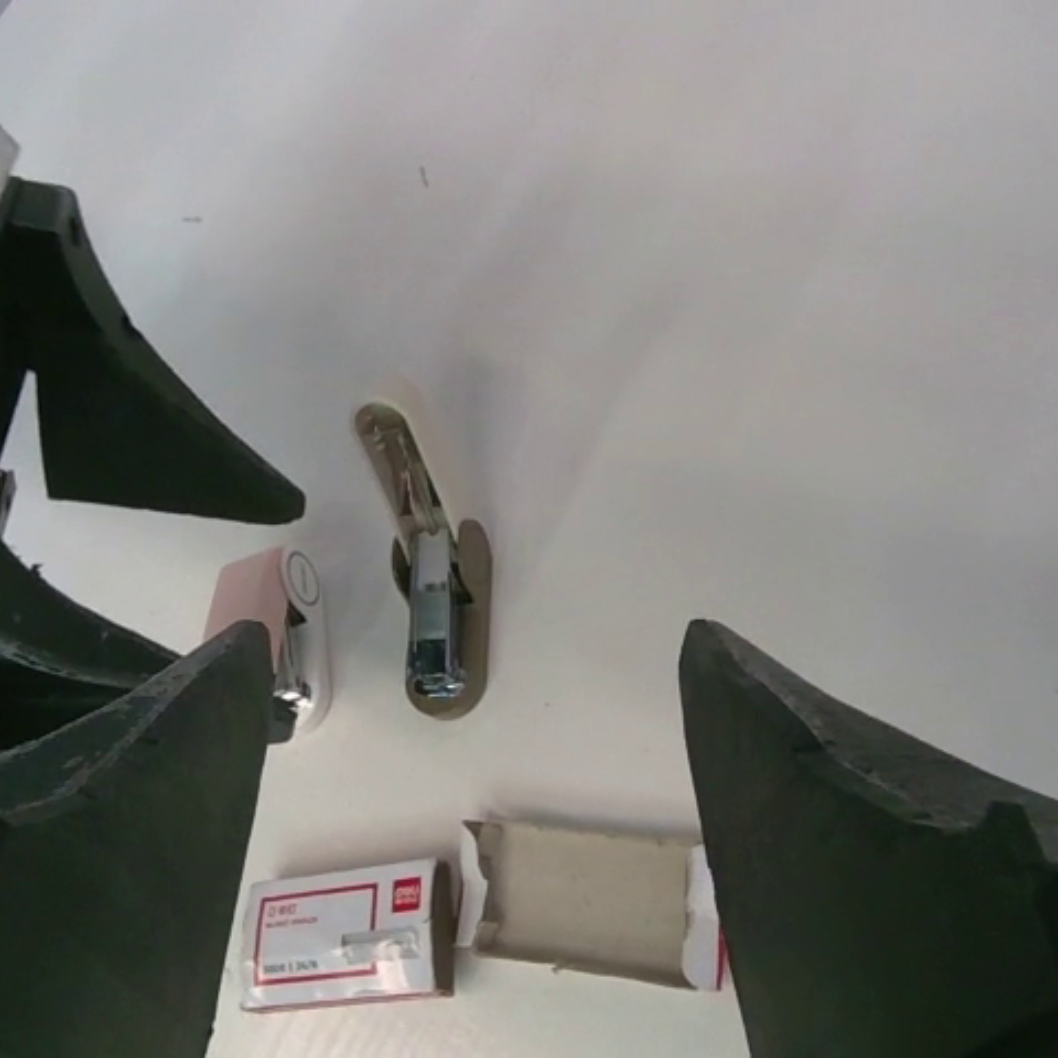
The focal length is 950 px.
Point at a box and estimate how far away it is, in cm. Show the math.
Location: (344, 937)
Opposite edges: (341, 874), (352, 1001)
Span in the image = √((352 - 341)² + (1001 - 874)²) = 127 px
True span ≈ 3.6 cm
Depth = focal length · true span / span in the image = 950 · 3.6 / 127 = 26.9 cm
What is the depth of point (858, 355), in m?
0.312
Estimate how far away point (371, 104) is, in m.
0.467
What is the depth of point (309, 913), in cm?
29.4
